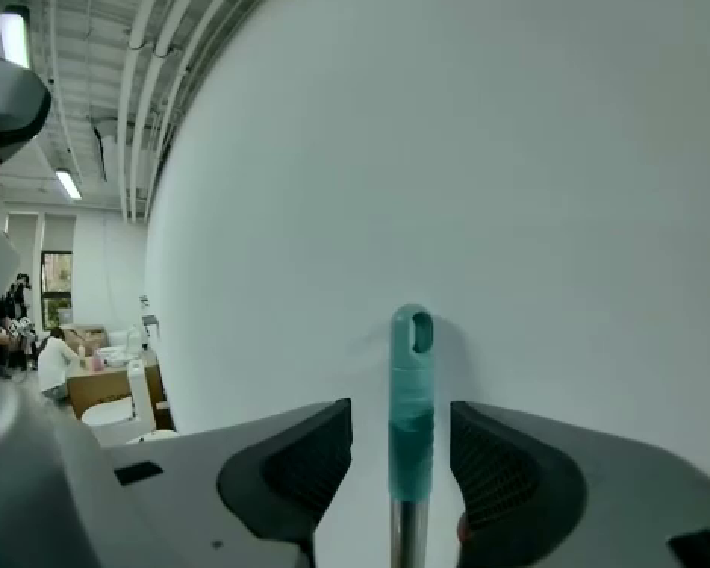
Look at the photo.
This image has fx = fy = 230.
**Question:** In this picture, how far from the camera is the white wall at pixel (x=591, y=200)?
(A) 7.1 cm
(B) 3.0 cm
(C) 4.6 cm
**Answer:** A

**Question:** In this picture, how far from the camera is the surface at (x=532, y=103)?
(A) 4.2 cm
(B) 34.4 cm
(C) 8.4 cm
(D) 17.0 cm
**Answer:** C

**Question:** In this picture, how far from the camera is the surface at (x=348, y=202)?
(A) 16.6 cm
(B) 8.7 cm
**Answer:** A

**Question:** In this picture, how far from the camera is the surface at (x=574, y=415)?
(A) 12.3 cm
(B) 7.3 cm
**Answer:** B

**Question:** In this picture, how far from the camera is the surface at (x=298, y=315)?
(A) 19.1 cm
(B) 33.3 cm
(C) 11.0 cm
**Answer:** A

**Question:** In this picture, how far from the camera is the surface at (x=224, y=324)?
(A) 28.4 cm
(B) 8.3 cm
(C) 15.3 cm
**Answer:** A

